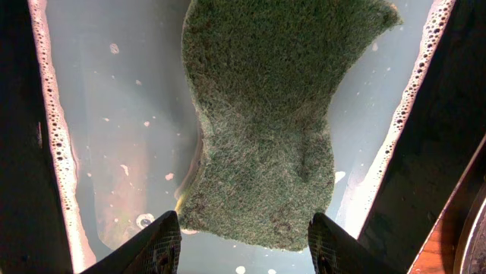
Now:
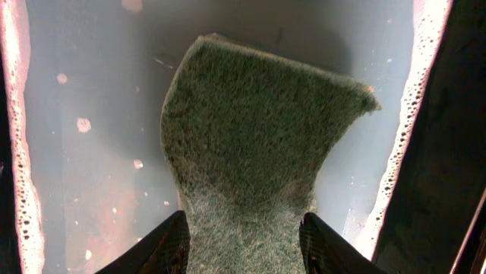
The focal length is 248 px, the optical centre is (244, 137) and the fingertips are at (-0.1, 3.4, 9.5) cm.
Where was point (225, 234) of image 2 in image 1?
[242, 153]
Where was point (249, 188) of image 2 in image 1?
[267, 105]
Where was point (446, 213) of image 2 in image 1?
[455, 137]
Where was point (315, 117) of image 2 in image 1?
[334, 34]
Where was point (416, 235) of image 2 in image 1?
[424, 162]
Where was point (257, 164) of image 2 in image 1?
[275, 80]
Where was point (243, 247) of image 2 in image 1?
[259, 164]
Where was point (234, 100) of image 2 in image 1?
[254, 13]
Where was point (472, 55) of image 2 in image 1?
out of view
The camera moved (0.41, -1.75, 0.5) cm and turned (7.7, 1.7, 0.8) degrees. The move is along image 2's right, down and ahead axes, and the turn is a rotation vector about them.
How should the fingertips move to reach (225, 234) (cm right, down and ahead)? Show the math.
Same point in image 1: (242, 153)
Lens distortion: small
Without the rotation = (242, 153) rotated by (-7.7, -1.7, -0.8) degrees = (235, 187)
Shift in y = 187 - 234 = -47 px
Pixels from centre = 187 - 137 = 50 px
Depth = (focal length · move down - pixels from centre · move ahead) / shift = (248 · (-1.75) - 50 · 0.5) / (-47) = (-434 - 25) / (-47) = -459 / (-47) = 9.8 cm
Right of the camera = (x - centre x) · depth / focal length = (225 - 244) · 9.8 / 248 = -0.8 cm
Down from the camera = (y - centre y) · depth / focal length = (234 - 137) · 9.8 / 248 = 3.8 cm
From the fingertips = (right, down, depth) - fingertips = (-0.8, 3.8, 9.8) - (-0.1, 3.4, 9.5) = (-0.7, 0.4, 0.3) cm
Would the fingertips close on that exact spot? yes
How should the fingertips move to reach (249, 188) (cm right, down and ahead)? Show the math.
Same point in image 1: (267, 105)
Lens distortion: small
Without the rotation = (267, 105) rotated by (-7.7, -1.7, -0.8) degrees = (259, 138)
Shift in y = 138 - 188 = -50 px
Pixels from centre = 138 - 137 = 1 px
Depth = (focal length · move down - pixels from centre · move ahead) / shift = (248 · (-1.75) - 1 · 0.5) / (-50) = (-434 - 0.5) / (-50) = -434.5 / (-50) = 8.7 cm
Right of the camera = (x - centre x) · depth / focal length = (249 - 244) · 8.7 / 248 = 0.2 cm
Down from the camera = (y - centre y) · depth / focal length = (188 - 137) · 8.7 / 248 = 1.8 cm
From the fingertips = (right, down, depth) - fingertips = (0.2, 1.8, 8.7) - (-0.1, 3.4, 9.5) = (0.3, -1.6, -0.8) cm
Would the fingertips close on that exact spot? maybe
